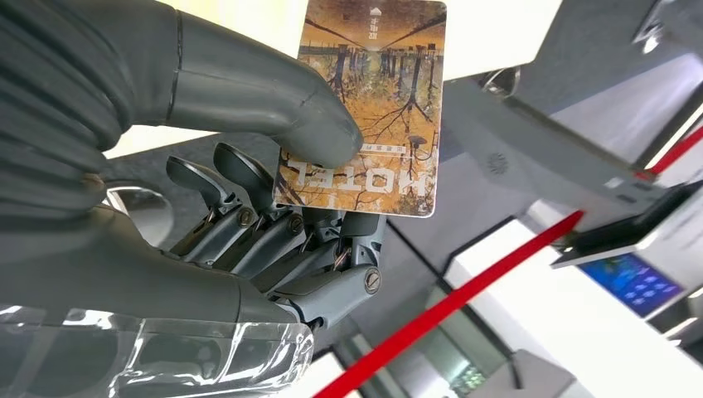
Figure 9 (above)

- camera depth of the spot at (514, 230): 3.7 metres
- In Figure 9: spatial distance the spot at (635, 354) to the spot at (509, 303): 0.9 metres
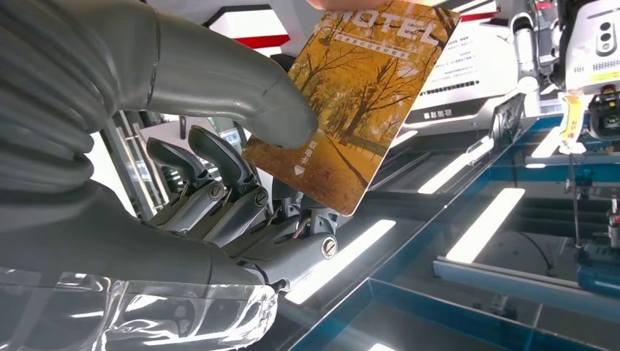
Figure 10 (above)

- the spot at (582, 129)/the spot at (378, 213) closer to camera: the spot at (582, 129)
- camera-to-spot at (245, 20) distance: 3.2 metres
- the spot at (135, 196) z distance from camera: 2.8 metres
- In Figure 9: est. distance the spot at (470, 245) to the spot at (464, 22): 3.4 metres
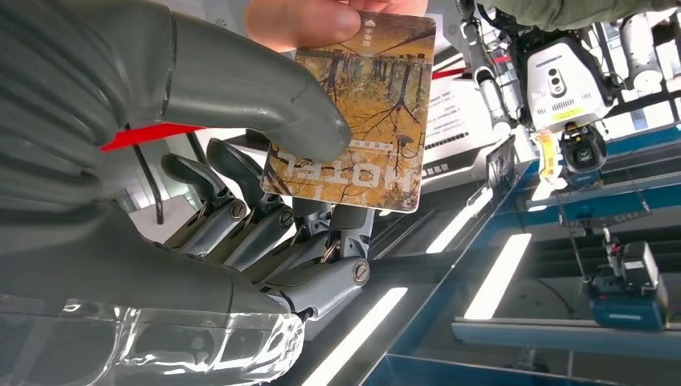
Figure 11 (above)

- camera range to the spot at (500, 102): 1.8 metres
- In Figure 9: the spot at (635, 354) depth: 2.7 metres
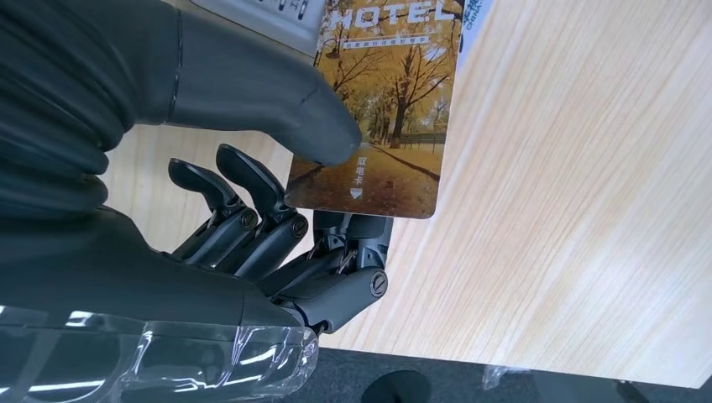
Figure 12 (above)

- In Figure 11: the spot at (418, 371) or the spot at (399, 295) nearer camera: the spot at (418, 371)
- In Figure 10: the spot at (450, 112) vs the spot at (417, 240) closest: the spot at (417, 240)
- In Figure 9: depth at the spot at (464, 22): 0.4 metres
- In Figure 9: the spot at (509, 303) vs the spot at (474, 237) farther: the spot at (474, 237)
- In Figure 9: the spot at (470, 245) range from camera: 3.6 metres
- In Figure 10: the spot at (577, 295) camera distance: 1.8 metres
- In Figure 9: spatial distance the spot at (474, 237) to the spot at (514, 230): 0.5 metres
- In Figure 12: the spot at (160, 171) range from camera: 0.2 metres
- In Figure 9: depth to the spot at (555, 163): 1.2 metres
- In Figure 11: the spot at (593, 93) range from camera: 1.5 metres
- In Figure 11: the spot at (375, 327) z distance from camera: 3.0 metres
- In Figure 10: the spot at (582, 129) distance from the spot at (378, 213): 2.5 metres
